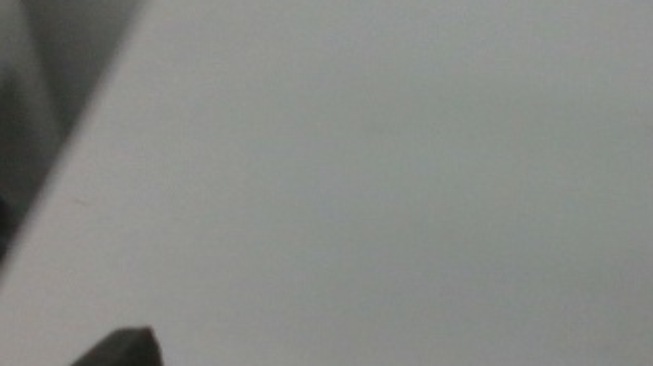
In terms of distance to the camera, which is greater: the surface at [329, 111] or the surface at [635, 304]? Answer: The surface at [329, 111]
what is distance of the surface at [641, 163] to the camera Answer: 18.8 in
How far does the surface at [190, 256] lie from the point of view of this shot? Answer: 17.3 in
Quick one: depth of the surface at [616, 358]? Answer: 15.6 in
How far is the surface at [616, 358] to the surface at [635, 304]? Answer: 1.2 in
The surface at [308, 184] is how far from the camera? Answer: 18.5 in
